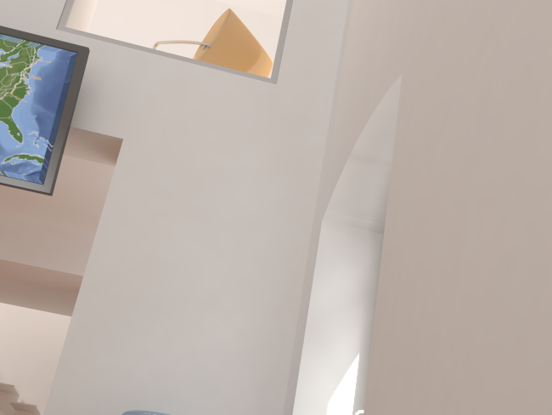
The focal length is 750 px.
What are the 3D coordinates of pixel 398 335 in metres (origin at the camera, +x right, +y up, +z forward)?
(0.33, -0.34, 2.00)

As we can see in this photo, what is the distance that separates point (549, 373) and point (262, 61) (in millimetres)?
3734

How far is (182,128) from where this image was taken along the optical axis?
433 centimetres

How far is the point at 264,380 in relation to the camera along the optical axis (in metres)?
3.79

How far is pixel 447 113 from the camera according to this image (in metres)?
2.02

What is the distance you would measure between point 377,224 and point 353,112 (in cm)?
61

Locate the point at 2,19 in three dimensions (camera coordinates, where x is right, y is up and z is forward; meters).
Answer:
(-1.55, 1.06, 4.43)

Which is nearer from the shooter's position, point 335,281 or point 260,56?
point 335,281

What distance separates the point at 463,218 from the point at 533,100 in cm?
35

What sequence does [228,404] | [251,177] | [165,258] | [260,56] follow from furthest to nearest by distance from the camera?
1. [260,56]
2. [251,177]
3. [165,258]
4. [228,404]

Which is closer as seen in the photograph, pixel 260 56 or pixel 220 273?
pixel 220 273

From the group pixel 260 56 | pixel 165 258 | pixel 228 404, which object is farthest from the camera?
pixel 260 56

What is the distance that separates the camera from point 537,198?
1320 mm

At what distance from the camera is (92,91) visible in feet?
14.2

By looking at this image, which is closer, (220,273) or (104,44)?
(220,273)

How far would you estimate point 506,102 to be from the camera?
62.5 inches

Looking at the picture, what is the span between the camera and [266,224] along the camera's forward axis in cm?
416

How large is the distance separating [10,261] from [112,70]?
2.62m

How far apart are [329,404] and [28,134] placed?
6.80ft

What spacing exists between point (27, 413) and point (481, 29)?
329 inches

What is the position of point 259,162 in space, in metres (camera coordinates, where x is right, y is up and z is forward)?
(-0.09, 0.25, 4.32)

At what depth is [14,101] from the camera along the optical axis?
4.03m

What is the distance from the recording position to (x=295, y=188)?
4290 mm
